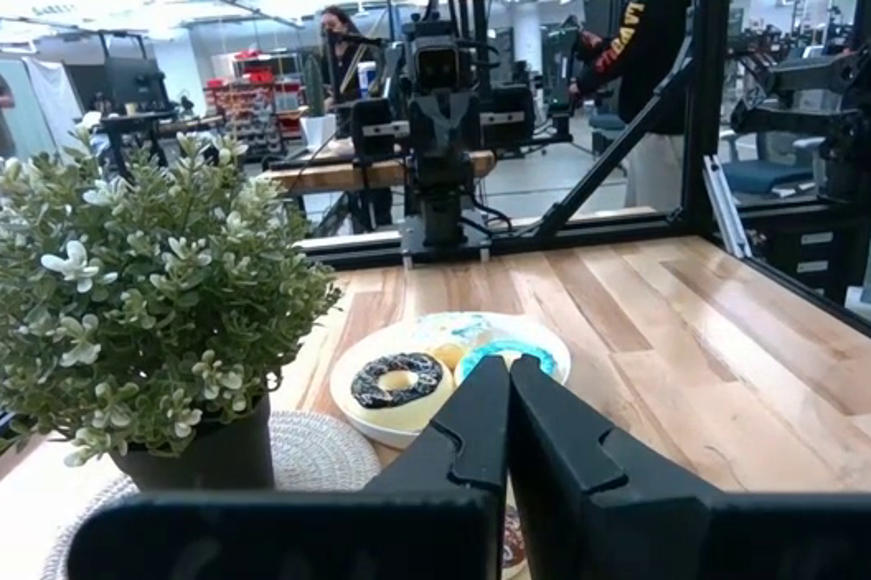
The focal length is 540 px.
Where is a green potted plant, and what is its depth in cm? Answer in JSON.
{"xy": [136, 302], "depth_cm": 21.4}
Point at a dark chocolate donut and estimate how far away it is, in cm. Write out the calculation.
Pixel: (373, 397)
Opposite edges: (352, 387), (442, 372)
Apparent span = sqrt((442 - 352)**2 + (387 - 372)**2) = 91 px
Real span ~ 6.8 cm
Depth = focal length * real span / apparent span = 540 * 6.8 / 91 = 40.4 cm
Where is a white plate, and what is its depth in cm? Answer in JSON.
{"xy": [403, 336], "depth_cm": 50.9}
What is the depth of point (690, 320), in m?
0.525
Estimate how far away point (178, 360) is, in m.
0.227
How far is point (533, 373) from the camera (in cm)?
9.8
